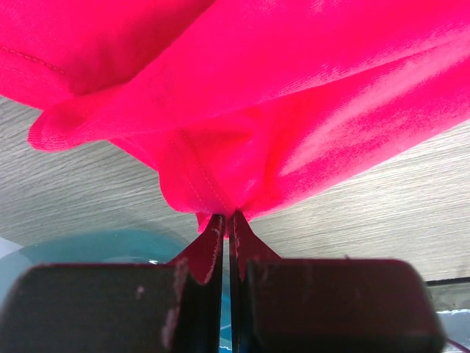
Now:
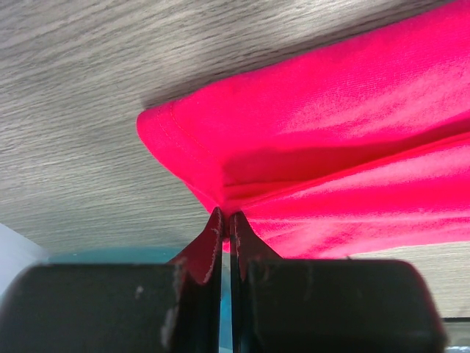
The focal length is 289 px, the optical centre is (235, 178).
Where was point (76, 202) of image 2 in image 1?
[18, 191]
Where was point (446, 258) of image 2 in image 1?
[420, 213]
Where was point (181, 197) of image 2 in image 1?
[115, 174]
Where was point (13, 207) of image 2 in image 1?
out of view
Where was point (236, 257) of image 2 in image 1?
on the gripper
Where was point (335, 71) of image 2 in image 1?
out of view
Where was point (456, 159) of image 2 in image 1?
[383, 92]
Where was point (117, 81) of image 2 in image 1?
out of view
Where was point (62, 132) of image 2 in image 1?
out of view
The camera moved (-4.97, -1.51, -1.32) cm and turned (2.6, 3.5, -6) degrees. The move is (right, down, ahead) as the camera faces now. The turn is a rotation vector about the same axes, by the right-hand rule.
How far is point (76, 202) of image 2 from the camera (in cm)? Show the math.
Match in image 1: (18, 191)
Lens distortion: small
With the camera's turn undone = (18, 191) rotated by (-2.6, -3.5, 6) degrees = (-12, 180)
Disparity in x = -12 - 76 = -88 px
Pixels from centre = -12 - 235 = -247 px
Depth = (focal length × move right - pixels from centre × move ahead) / disparity = (289 × (-4.97) - (-247) × (-1.32)) / (-88) = (-1436.33 - 326.04) / (-88) = -1762.37 / (-88) = 20.0 cm
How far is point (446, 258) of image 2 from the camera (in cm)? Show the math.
Match in image 1: (420, 213)
Lens distortion: small
With the camera's turn undone = (420, 213) rotated by (-2.6, -3.5, 6) degrees = (392, 243)
Disparity in x = 392 - 446 = -54 px
Pixels from centre = 392 - 235 = 157 px
Depth = (focal length × move right - pixels from centre × move ahead) / disparity = (289 × (-4.97) - 157 × (-1.32)) / (-54) = (-1436.33 - (-207.24)) / (-54) = -1229.09 / (-54) = 22.8 cm
